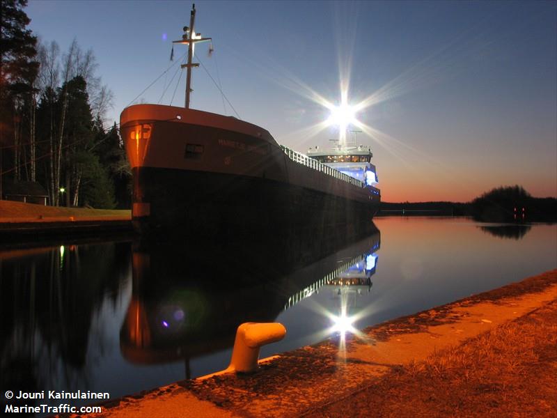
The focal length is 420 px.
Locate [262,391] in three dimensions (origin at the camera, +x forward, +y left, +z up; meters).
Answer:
(3.43, 0.13, -1.49)

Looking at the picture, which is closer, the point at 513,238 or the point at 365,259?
the point at 365,259

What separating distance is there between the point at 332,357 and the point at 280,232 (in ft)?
69.5

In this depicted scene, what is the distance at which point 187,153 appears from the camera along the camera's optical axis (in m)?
20.0

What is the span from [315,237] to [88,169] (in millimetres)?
27022

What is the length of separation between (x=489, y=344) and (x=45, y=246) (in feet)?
60.7

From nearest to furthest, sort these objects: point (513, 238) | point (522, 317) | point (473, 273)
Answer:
point (522, 317) < point (473, 273) < point (513, 238)

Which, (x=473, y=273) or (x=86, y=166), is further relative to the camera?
(x=86, y=166)

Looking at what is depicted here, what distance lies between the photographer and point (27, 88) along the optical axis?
3222cm

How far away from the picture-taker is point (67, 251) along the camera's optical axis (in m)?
16.9

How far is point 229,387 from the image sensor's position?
351 cm

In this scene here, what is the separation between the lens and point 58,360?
18.1 feet

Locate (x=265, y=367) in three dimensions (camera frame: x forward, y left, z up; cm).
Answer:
(406, 13, -154)

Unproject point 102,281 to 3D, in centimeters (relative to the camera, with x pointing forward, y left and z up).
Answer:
(1134, 478, -198)

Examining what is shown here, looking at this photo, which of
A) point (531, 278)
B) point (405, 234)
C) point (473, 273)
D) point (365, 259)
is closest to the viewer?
point (531, 278)

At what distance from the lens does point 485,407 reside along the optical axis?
9.84 ft

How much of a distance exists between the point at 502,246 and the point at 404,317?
81.2 ft

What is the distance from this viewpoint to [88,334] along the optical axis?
673 centimetres

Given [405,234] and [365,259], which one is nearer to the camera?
[365,259]

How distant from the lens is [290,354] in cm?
458

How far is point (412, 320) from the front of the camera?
6.14 meters

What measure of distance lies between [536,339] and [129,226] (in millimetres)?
26137

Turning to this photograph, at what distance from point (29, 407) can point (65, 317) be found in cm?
390
